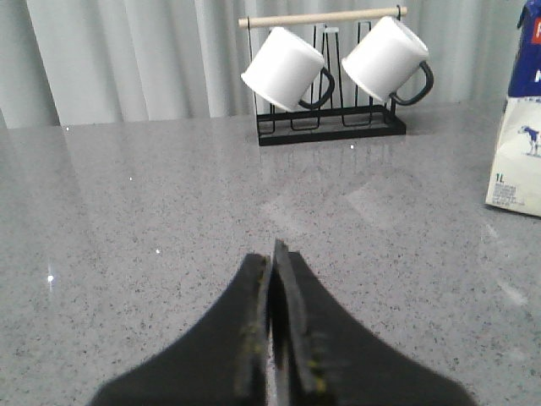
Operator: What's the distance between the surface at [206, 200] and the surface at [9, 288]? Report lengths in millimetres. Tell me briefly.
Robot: Roughly 204 mm in a straight line.
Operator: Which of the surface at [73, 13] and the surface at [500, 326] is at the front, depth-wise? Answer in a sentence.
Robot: The surface at [500, 326] is the nearer one.
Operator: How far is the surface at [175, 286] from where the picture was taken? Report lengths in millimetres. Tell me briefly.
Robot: Roughly 340 mm from the viewpoint.
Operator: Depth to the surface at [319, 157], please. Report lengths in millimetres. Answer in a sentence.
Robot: I'd estimate 570 mm.
